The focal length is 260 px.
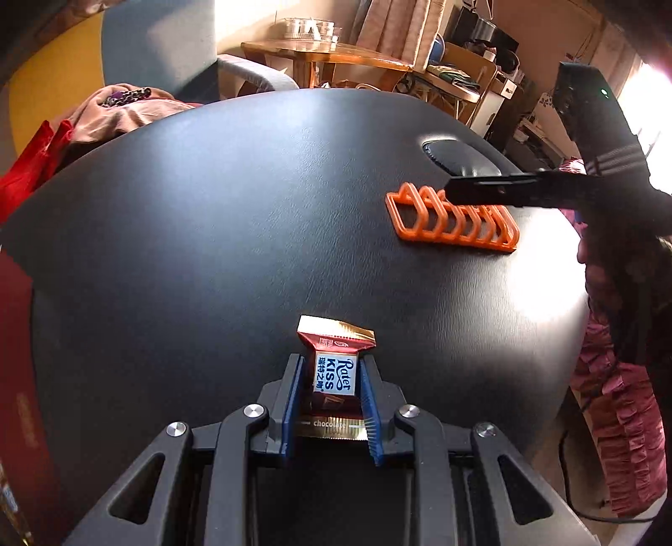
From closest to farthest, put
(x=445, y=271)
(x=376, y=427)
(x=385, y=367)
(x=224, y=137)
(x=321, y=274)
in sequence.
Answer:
(x=376, y=427) → (x=385, y=367) → (x=321, y=274) → (x=445, y=271) → (x=224, y=137)

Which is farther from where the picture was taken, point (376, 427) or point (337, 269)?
point (337, 269)

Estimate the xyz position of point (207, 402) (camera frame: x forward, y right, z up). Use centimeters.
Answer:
(11.4, -6.3, -5.6)

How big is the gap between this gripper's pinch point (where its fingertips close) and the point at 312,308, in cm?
3.5

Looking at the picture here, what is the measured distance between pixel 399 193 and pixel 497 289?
0.392 feet

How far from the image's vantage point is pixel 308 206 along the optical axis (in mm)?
192

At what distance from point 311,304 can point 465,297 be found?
0.11 m

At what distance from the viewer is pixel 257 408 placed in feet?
0.25

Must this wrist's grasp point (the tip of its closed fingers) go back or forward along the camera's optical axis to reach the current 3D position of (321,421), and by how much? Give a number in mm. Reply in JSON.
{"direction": "back", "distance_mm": 26}

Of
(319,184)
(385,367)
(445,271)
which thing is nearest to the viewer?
(385,367)

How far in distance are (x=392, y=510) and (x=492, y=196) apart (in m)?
0.19

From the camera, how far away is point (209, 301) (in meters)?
0.14

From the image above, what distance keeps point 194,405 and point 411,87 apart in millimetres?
1713

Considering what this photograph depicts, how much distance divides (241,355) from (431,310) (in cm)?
12.3

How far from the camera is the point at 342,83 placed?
2.725ft

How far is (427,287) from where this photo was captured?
0.17 metres

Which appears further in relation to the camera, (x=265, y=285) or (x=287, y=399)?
(x=265, y=285)

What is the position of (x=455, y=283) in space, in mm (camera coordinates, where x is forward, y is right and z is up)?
(180, 96, 8)

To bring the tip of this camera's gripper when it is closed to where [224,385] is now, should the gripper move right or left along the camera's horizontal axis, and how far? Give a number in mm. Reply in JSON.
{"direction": "left", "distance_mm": 55}

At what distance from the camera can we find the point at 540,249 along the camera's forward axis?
23.7cm

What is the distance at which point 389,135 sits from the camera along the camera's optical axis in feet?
0.95

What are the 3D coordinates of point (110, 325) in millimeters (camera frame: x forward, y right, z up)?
(120, -140, -20)

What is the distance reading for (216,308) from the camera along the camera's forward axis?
14.0 centimetres

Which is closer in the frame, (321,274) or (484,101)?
(321,274)

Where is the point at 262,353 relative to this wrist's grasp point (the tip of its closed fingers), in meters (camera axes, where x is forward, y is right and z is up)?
(0.002, -0.036, 0.003)

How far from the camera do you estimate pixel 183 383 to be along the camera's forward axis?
0.380ft

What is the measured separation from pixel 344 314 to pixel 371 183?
0.14 m
